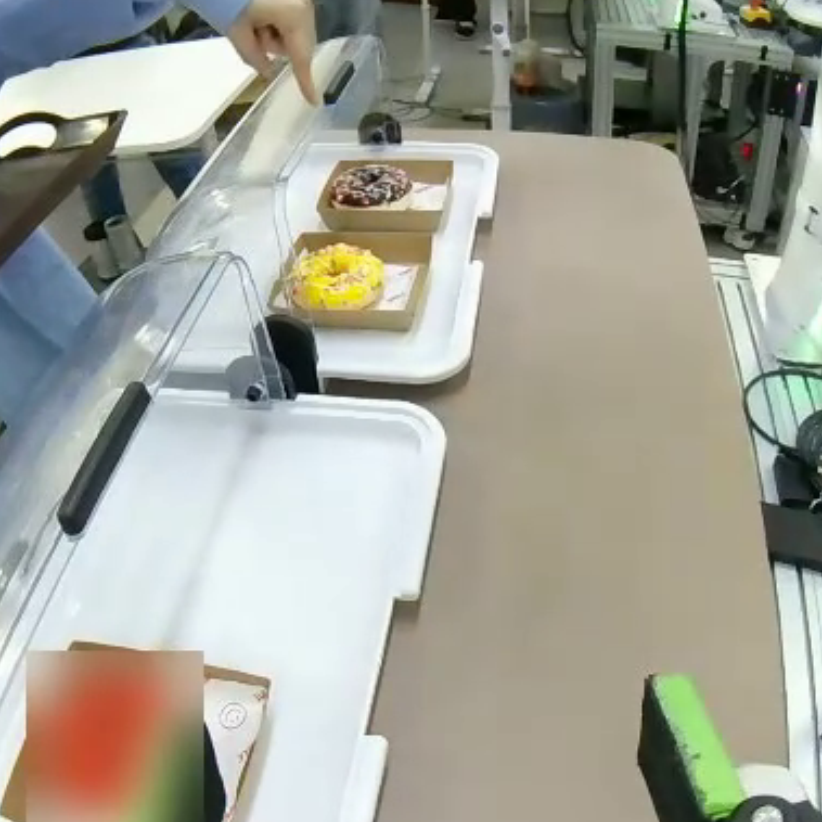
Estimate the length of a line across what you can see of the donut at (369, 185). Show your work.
Physical span: about 8.9 cm
Edge pixels: (332, 185), (411, 185)
Span in the image = 411 - 332 = 79 px
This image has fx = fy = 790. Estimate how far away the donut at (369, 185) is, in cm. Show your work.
Depth = focal length * physical span / span in the image = 790 * 8.9 / 79 = 89.0 cm
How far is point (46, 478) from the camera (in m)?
0.387
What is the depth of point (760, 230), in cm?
229.7
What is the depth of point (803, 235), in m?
0.814
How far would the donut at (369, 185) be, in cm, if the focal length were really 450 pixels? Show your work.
Depth = focal length * physical span / span in the image = 450 * 8.9 / 79 = 50.7 cm
